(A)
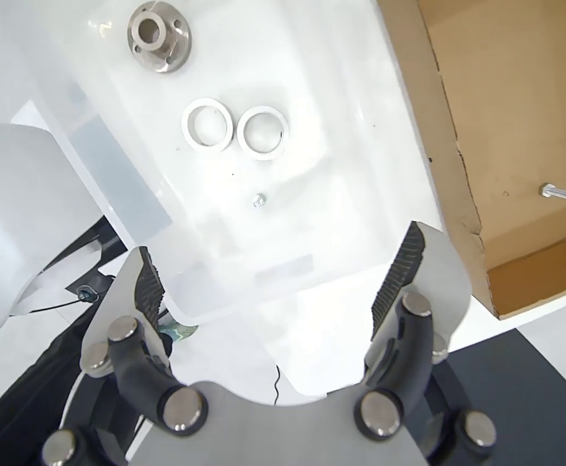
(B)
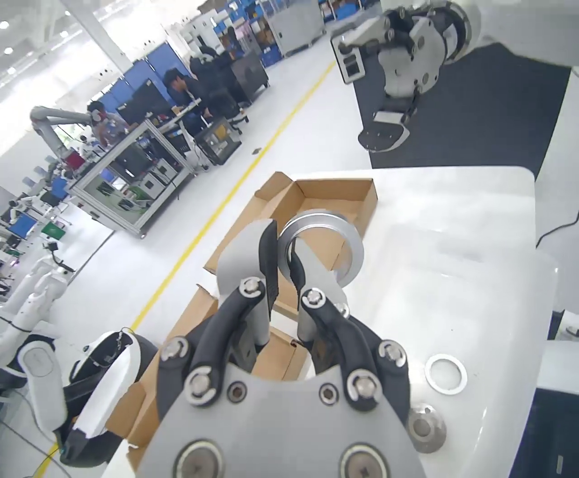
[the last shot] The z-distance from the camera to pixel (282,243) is 130 mm.
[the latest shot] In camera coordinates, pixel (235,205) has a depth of 2185 mm.
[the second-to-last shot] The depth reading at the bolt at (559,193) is 244 mm.
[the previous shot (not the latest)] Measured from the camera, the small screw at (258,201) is 275 mm away.
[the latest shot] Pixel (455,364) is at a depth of 278 mm.
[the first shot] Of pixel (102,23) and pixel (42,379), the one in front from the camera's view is pixel (102,23).
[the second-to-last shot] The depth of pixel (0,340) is 1303 mm.
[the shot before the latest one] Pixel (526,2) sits 203 mm from the camera.
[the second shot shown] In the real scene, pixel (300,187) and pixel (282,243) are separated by 494 mm, point to point.
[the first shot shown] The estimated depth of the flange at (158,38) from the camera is 210 mm.
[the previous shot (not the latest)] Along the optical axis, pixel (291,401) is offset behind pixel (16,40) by 1254 mm.
